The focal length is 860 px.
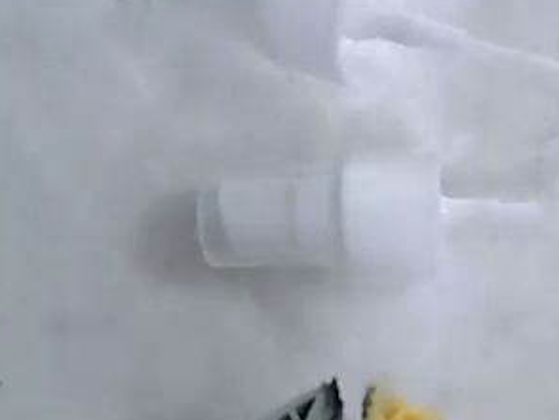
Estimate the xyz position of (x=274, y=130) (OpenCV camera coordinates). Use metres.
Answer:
(-0.001, -0.015, 0.161)

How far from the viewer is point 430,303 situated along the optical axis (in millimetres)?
154

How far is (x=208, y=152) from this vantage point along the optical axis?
16.2cm

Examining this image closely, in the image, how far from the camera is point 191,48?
164mm

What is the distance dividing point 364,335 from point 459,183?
0.108 feet

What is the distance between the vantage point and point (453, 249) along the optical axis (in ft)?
0.507

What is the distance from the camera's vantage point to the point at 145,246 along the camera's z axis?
16.2 cm

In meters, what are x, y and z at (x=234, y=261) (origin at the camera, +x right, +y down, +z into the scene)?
(-0.008, 0.009, 0.156)

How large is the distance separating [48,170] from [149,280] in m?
0.027

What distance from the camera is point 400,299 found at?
0.509ft

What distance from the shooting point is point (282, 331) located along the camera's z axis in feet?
0.516

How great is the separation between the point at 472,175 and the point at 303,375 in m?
0.048

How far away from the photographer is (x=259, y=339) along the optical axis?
0.158 m

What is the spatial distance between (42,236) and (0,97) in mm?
26

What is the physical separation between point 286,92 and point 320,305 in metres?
0.039

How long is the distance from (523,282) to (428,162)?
0.029 metres

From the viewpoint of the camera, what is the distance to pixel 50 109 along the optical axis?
16.6cm

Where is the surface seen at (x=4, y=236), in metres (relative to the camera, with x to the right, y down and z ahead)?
(-0.049, 0.005, 0.165)
